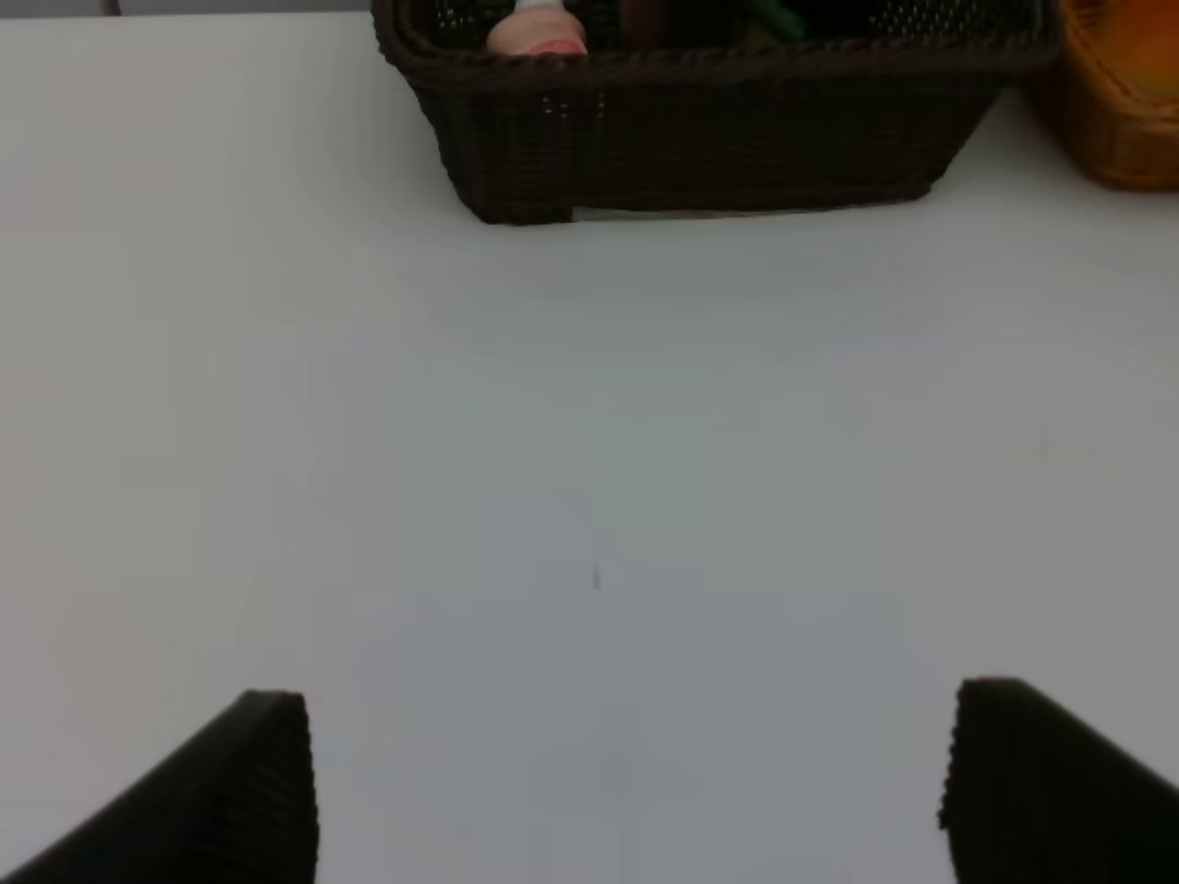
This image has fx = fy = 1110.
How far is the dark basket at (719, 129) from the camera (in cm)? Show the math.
Real span ≈ 25.6 cm
Edges: (424, 113), (986, 113)
Span in the image = 986 - 424 = 562 px
Depth = focal length * real span / span in the image = 1110 * 25.6 / 562 = 50.6 cm
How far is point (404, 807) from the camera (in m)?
0.382
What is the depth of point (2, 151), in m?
0.571
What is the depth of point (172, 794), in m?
0.097
